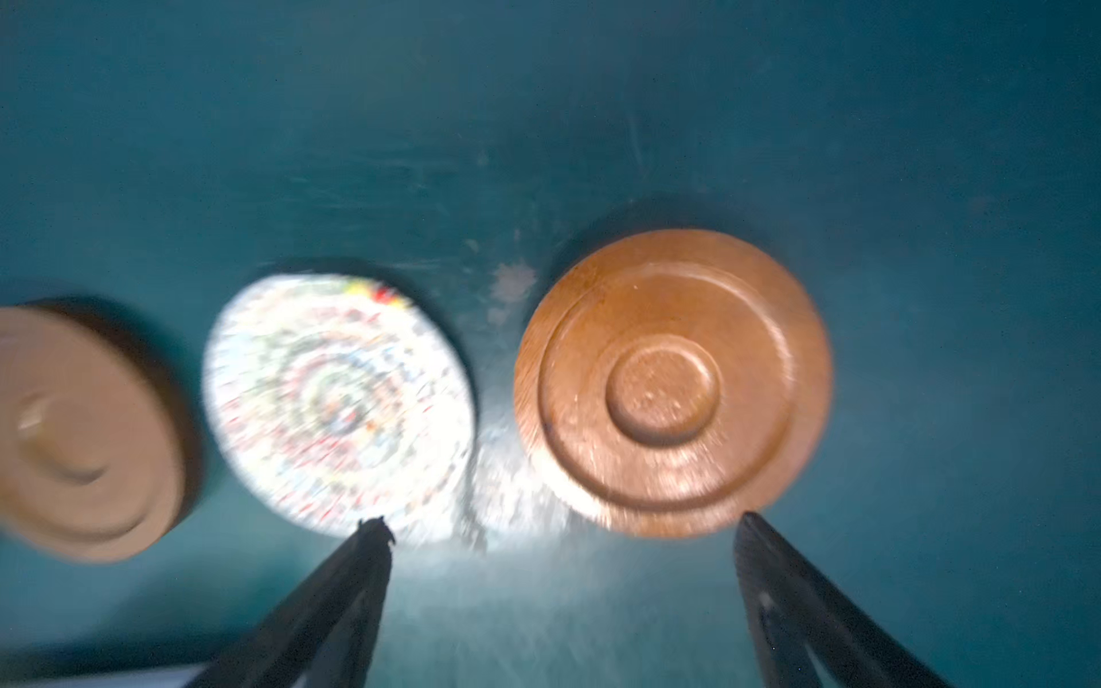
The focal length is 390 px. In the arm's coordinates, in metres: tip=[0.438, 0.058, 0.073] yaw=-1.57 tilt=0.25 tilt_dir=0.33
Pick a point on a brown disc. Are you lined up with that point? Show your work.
Brown disc: at (674, 371)
Spot straight below the gripper: (560, 427)
Gap right in the image ≈ 0.041 m
Gap up in the image ≈ 0.022 m
Image right, in the arm's axes = (cos(yaw), sin(yaw)) = (cos(-1.57), sin(-1.57)) = (0.001, -1.000)
Image up, in the arm's axes = (-sin(yaw), cos(yaw)) = (1.000, 0.001)
Move = gap right × image right + gap up × image up = 0.041 × (0.001, -1.000) + 0.022 × (1.000, 0.001) = (0.022, -0.041) m
Goal = tip + move = (0.438, 0.058) + (0.022, -0.041) = (0.460, 0.017) m
Distance to move = √(0.022² + (-0.041)²) = 0.047 m
Lined up (within 0.02 m)? 0.047 ≥ 0.02, so no
